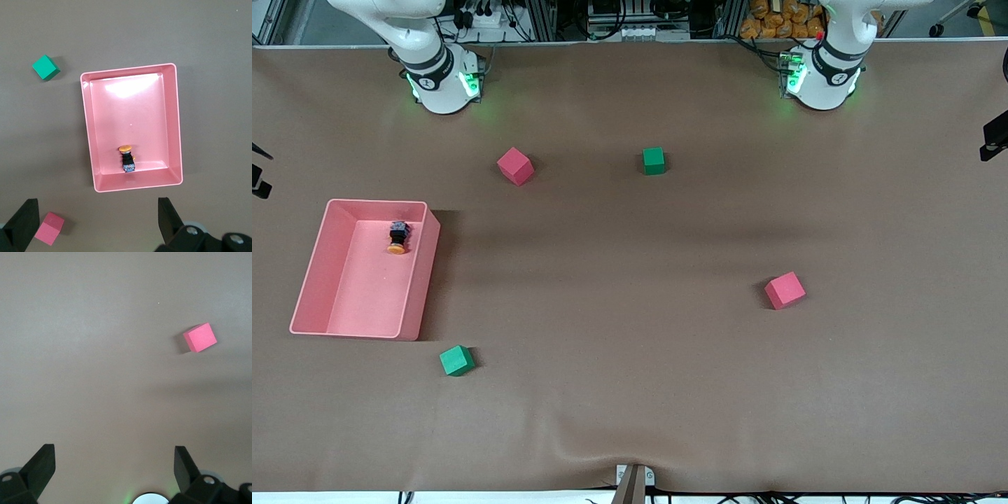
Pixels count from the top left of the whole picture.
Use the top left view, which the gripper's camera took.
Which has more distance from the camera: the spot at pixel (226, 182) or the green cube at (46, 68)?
spot at pixel (226, 182)
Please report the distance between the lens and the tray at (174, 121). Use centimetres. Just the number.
56.9
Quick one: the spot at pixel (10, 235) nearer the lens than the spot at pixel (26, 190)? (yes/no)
yes
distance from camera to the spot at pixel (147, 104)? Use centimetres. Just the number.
62.0
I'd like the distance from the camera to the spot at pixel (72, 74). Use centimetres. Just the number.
59.7
